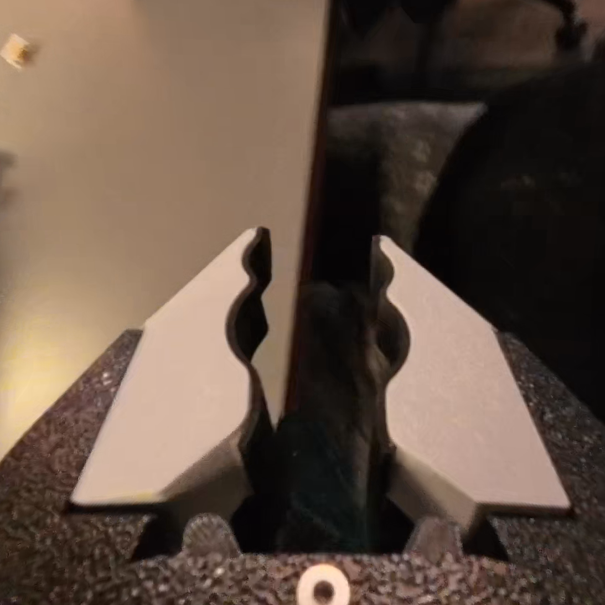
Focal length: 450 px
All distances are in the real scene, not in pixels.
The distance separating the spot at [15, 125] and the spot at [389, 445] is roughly 353 millimeters.
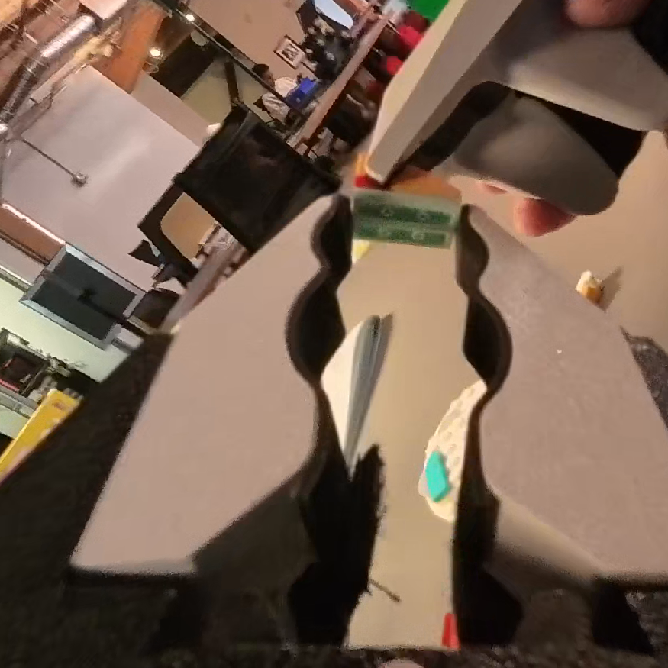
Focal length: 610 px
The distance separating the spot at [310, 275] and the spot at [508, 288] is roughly 34 millimeters.
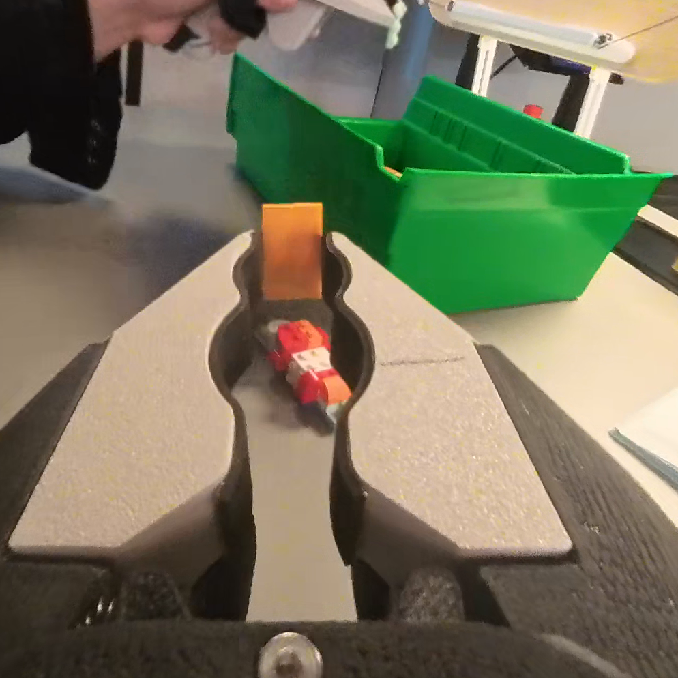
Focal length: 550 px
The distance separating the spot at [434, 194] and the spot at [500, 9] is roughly 368 millimeters.
